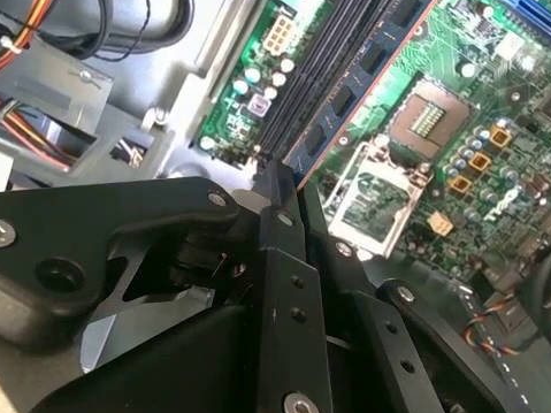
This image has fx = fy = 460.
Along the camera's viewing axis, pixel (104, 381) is 6.1 centimeters out.
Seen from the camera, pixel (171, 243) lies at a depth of 10.1 centimeters.
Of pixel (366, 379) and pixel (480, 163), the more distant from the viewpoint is pixel (480, 163).
